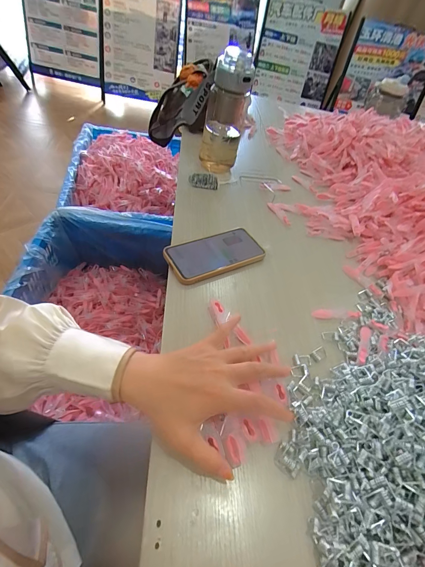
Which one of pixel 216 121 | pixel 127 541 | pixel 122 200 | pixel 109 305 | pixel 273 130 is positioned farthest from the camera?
pixel 122 200

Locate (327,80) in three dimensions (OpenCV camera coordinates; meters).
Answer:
(0.869, -1.541, 2.276)

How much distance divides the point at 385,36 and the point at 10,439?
287.3 centimetres

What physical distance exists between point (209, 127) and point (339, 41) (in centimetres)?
233.8

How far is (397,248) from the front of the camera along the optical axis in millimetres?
545

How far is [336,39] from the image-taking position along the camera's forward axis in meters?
2.175

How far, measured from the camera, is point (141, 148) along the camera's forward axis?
125.1cm

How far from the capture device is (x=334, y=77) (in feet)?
7.466

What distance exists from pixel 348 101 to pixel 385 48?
0.395 metres

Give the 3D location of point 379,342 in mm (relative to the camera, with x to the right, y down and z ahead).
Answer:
(224, 80, 405)

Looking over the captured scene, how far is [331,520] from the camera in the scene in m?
0.276

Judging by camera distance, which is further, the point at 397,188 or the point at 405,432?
the point at 397,188

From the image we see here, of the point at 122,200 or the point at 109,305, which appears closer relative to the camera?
the point at 109,305

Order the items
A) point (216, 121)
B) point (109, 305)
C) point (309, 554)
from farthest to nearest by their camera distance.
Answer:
1. point (109, 305)
2. point (216, 121)
3. point (309, 554)

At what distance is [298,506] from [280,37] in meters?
2.725

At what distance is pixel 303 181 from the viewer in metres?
0.694

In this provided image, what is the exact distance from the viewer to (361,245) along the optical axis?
1.837 ft

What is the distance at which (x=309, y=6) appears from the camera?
204.6 cm

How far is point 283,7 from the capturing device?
203.0cm

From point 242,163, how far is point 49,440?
0.655 metres

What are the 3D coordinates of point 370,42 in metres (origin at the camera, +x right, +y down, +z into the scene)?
(1.071, -1.631, 2.037)

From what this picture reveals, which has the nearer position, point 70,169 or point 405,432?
point 405,432

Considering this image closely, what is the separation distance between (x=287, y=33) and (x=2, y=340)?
2710 millimetres
